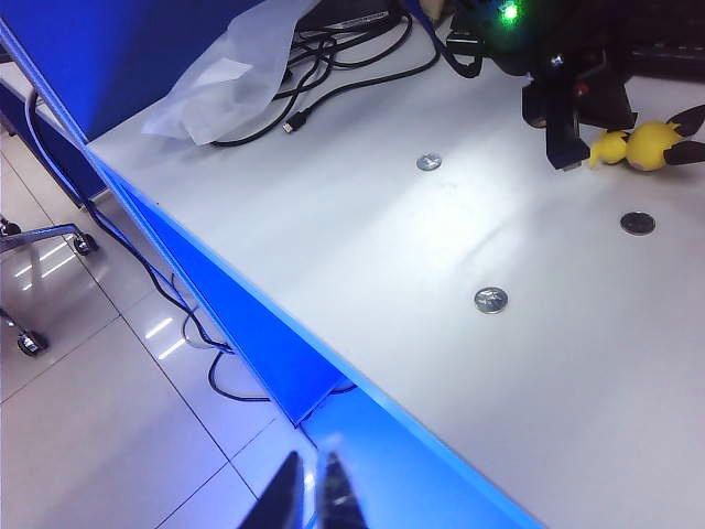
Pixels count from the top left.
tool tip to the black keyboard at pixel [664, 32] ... 424mm
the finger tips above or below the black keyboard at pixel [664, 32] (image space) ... below
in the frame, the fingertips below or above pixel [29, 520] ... above
